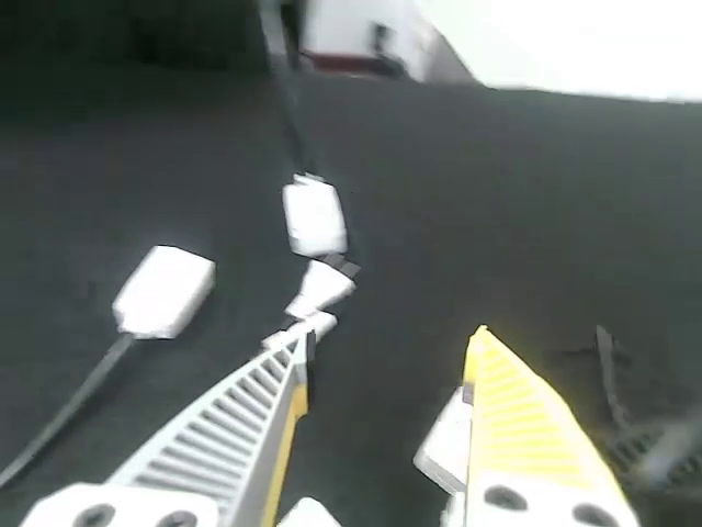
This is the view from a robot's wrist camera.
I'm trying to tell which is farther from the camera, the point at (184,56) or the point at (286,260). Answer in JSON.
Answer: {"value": "point at (184,56)"}
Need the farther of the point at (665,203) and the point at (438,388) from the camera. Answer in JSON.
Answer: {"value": "point at (665,203)"}
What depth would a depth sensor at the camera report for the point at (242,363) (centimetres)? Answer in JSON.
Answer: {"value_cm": 26.9}
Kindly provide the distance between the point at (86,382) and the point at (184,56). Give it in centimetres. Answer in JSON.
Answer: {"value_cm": 32.4}
